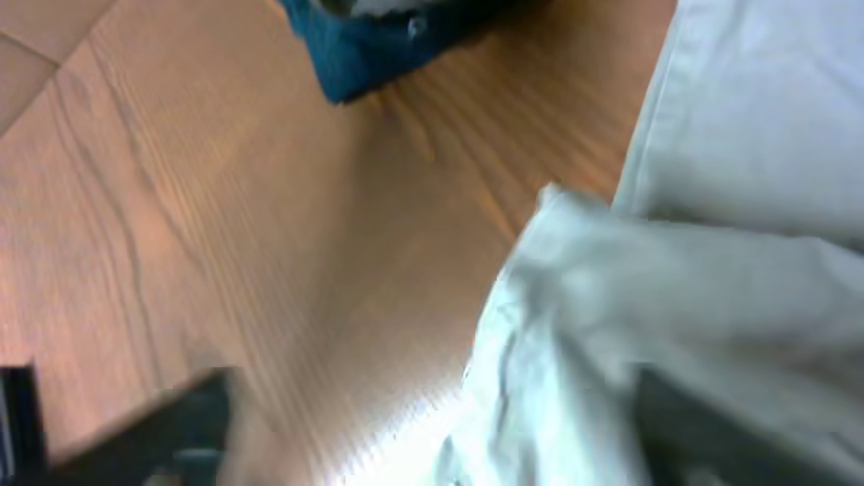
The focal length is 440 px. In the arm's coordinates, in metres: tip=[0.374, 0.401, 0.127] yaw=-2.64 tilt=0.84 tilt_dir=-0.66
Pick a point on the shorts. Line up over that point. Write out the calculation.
Shorts: at (756, 122)
Spot straight below the gripper: (535, 396)
Gap right in the image ≈ 0.110 m
Gap up in the image ≈ 0.121 m
Image right, in the arm's axes = (cos(yaw), sin(yaw)) = (cos(-2.64), sin(-2.64)) = (-0.877, -0.481)
Image up, in the arm's axes = (-sin(yaw), cos(yaw)) = (0.481, -0.877)
Move = gap right · image right + gap up · image up = 0.110 · (-0.877, -0.481) + 0.121 · (0.481, -0.877) = (-0.038, -0.159) m
Goal = tip + move = (0.374, 0.401) + (-0.038, -0.159) = (0.336, 0.242) m
Length of the move = √((-0.038)² + (-0.159)²) = 0.163 m
Lined up before moving (within 0.02 m)? 0.163 ≥ 0.02, so no
